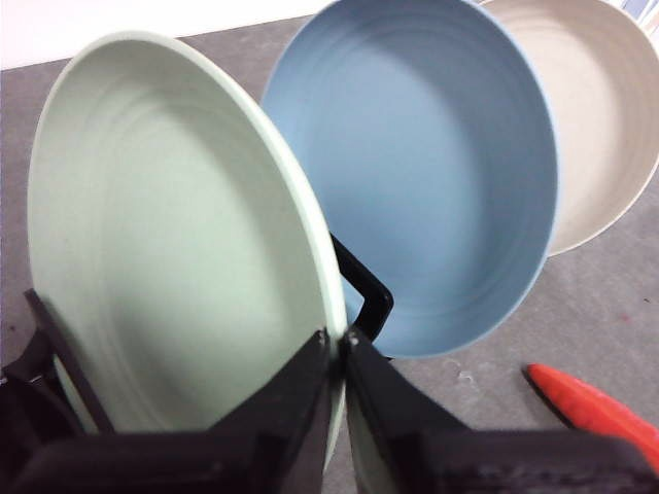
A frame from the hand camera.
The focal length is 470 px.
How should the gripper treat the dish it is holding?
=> Keep a steady grip on its rim and lower it gently so it doesn't slip or knock the other dishes.
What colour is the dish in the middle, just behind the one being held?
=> Blue
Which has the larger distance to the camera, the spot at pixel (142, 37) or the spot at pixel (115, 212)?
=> the spot at pixel (115, 212)
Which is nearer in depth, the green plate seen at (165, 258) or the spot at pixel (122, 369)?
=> the green plate seen at (165, 258)
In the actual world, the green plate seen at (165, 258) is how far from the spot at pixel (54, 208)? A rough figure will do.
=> 7 centimetres
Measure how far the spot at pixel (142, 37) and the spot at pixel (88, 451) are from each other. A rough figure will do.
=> 13 centimetres
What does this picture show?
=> A black gripper is holding a round dish up on its side, with other round dishes and a red object on a grey surface behind it.
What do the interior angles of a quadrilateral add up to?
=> They add up to 360 degrees.
